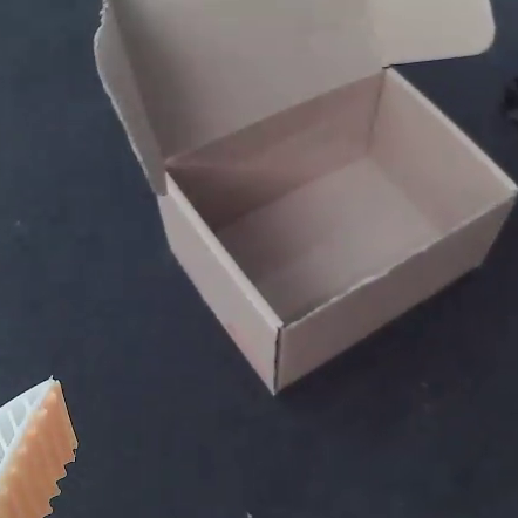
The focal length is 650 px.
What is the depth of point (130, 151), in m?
0.469
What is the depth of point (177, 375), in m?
0.384
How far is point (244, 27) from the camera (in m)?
0.338
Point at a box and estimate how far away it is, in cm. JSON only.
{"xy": [324, 199], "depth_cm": 45.8}
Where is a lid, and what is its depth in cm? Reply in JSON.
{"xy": [193, 70], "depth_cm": 33.4}
